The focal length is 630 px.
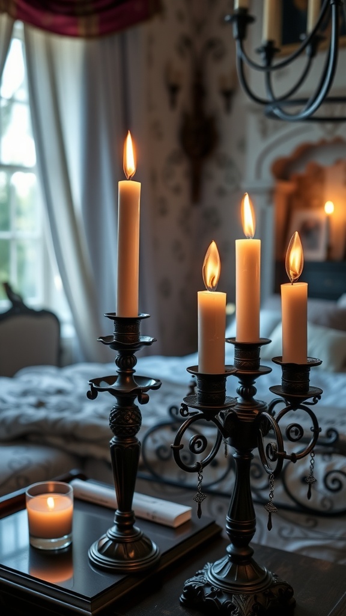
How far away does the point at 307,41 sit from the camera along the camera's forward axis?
1.60m

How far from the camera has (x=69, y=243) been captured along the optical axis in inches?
140

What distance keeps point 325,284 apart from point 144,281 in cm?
112

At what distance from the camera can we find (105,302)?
148 inches

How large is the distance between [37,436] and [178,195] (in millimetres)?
2672

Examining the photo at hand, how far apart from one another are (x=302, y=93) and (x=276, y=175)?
1.82 ft

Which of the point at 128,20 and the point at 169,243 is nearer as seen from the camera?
the point at 128,20

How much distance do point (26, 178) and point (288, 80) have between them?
166 cm

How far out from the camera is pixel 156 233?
4301 mm

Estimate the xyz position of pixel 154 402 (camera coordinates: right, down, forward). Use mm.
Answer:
(-69, 345, 2328)

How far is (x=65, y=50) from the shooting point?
357 cm

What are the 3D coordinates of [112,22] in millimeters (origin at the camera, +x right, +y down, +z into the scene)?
(-337, -1591, 3539)

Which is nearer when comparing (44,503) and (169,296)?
(44,503)

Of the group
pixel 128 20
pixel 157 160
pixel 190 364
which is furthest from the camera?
pixel 157 160

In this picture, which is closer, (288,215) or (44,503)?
(44,503)

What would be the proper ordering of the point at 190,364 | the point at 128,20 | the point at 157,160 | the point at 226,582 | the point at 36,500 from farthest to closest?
the point at 157,160
the point at 128,20
the point at 190,364
the point at 36,500
the point at 226,582

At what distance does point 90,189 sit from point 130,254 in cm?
272

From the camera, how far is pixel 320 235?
4.02m

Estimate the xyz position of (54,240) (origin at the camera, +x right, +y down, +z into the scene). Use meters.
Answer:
(-0.65, -0.37, 3.49)

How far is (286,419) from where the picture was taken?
2.00 m

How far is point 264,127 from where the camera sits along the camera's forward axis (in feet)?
13.0

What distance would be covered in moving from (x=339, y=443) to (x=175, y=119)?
10.4 ft

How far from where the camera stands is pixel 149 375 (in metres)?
2.73
